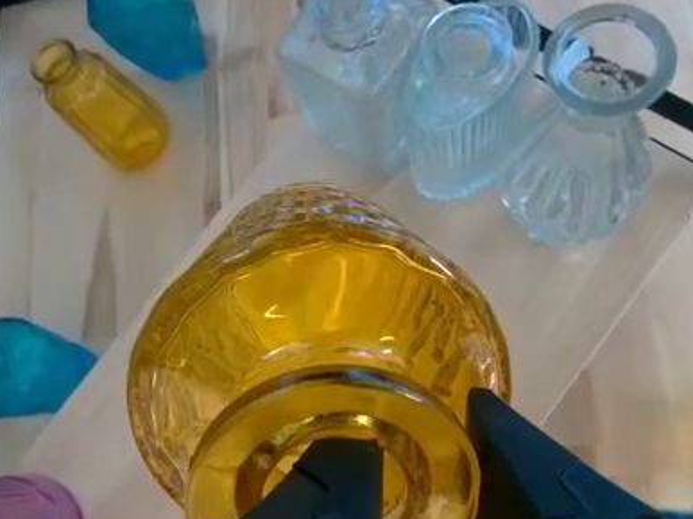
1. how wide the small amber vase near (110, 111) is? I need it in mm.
approximately 57 mm
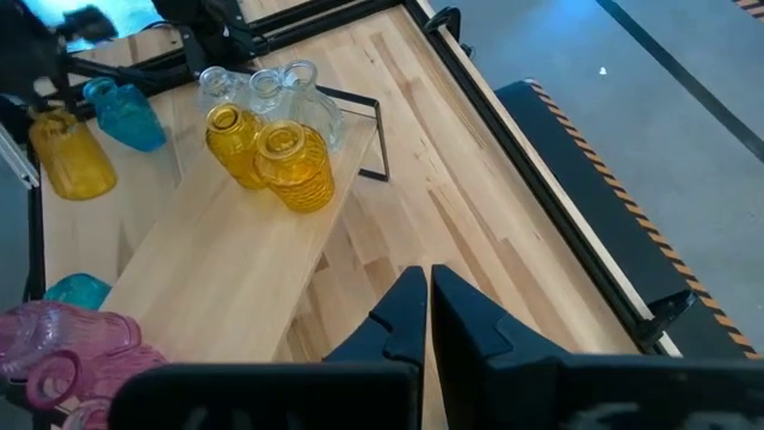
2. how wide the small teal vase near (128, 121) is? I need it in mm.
approximately 76 mm
